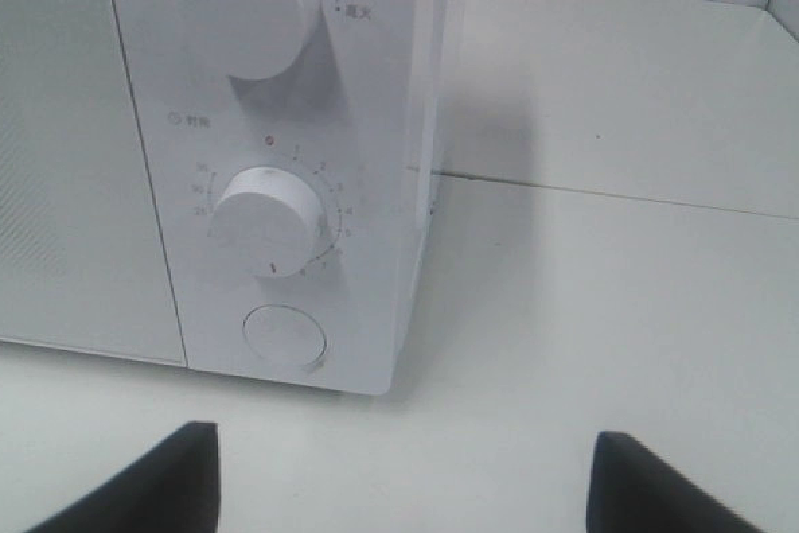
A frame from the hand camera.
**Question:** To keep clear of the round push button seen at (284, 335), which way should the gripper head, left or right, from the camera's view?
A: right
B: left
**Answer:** A

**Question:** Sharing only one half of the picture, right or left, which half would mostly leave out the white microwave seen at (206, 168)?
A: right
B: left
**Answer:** A

